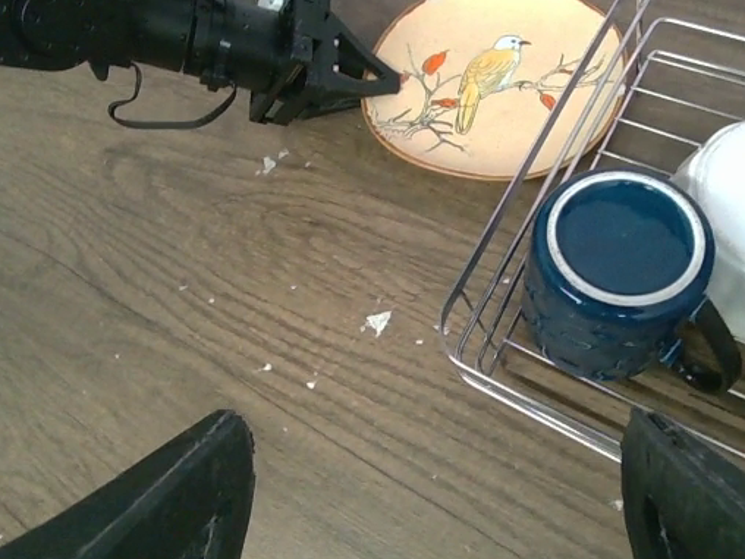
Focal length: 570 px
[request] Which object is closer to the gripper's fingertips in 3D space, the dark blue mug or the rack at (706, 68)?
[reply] dark blue mug
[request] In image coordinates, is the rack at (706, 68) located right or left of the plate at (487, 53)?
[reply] right
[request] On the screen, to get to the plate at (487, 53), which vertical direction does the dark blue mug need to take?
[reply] up
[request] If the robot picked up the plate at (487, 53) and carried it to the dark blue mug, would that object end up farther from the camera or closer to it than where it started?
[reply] closer
